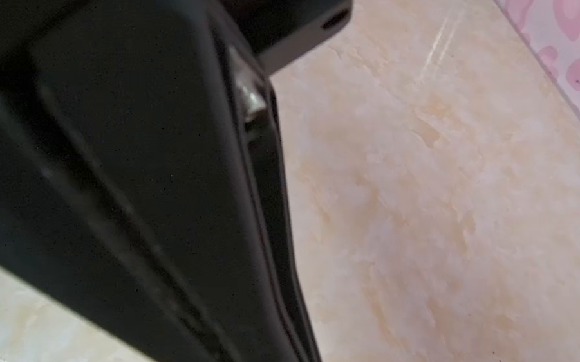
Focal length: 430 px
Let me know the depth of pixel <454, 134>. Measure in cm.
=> 49.7cm
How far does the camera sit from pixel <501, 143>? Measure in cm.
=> 50.1cm
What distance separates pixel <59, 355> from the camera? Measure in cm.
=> 29.4cm
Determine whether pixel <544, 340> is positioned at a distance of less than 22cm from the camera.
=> nope
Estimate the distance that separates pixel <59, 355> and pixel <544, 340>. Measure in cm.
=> 38.9cm
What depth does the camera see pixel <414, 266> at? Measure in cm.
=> 38.3cm
